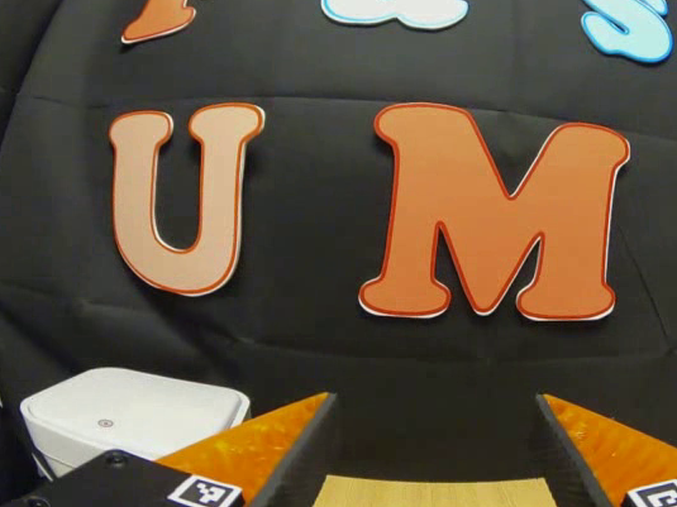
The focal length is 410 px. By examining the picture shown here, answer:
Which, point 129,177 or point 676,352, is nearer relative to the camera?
point 676,352

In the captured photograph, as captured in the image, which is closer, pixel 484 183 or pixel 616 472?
pixel 616 472

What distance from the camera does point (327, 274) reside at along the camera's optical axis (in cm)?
58.2

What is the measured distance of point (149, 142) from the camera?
2.039ft

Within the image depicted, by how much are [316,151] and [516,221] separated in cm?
30.4

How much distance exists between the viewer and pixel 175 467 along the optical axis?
9.4cm

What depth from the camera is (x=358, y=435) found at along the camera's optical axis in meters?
0.61

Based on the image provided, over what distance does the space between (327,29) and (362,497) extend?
0.92 m

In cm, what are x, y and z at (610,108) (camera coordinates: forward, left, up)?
(47.0, -40.2, 24.8)

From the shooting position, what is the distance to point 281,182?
577mm

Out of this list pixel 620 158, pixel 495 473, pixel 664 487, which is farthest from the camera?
pixel 495 473

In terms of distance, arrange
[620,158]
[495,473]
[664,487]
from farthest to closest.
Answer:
[495,473]
[620,158]
[664,487]

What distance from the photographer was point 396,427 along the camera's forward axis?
599mm

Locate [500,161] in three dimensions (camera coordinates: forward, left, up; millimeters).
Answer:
(509, -220, 144)

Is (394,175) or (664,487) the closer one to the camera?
(664,487)

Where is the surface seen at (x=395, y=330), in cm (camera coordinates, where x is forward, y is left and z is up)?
(57.4, -7.9, -12.8)

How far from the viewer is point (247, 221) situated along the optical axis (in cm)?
59.4

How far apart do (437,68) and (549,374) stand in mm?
561

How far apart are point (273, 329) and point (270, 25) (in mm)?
555

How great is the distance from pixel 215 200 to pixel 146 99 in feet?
0.90

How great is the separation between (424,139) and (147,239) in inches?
19.18

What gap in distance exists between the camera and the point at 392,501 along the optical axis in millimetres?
616

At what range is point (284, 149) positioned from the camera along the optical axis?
57.0cm
